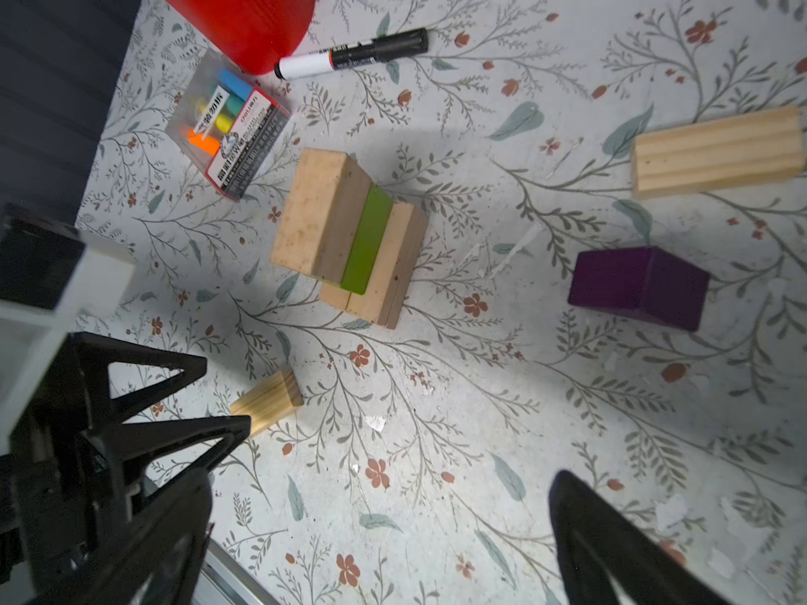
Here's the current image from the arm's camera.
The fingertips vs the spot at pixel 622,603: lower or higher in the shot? higher
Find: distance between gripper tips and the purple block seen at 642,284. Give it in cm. 14.6 cm
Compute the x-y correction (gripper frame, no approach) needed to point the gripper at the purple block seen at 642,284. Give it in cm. right by 12.2 cm; up by 2.2 cm
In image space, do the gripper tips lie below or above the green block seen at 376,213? below
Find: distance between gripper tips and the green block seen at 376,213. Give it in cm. 14.5 cm
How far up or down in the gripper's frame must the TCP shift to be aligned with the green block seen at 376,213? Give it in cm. up by 3.7 cm
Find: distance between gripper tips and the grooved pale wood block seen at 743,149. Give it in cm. 21.4 cm
